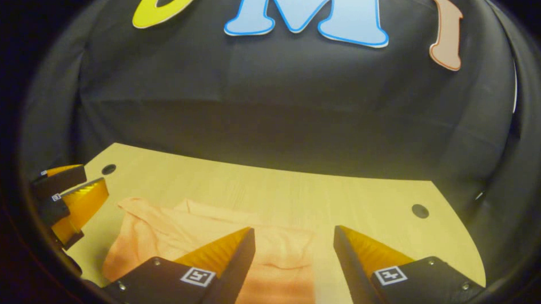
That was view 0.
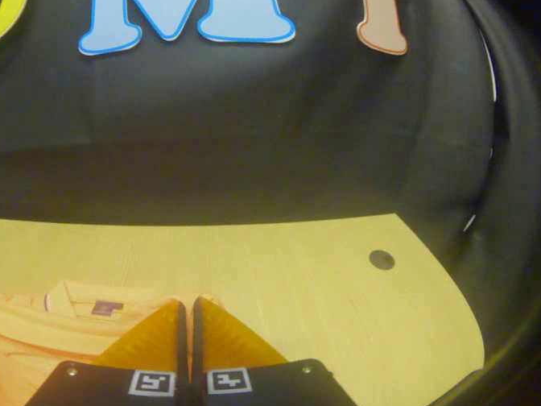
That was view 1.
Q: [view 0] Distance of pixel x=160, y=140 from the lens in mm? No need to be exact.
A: 471
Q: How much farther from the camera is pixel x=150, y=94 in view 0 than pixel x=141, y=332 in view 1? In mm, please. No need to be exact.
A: 315
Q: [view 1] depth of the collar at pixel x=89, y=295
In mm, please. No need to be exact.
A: 262
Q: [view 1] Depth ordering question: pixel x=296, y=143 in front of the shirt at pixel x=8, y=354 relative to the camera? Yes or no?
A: no
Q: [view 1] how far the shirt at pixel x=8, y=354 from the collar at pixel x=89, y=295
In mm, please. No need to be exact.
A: 160
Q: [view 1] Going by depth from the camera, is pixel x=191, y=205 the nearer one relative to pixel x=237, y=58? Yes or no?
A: no
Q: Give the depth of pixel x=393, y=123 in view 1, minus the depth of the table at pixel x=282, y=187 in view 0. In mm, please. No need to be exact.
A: 78
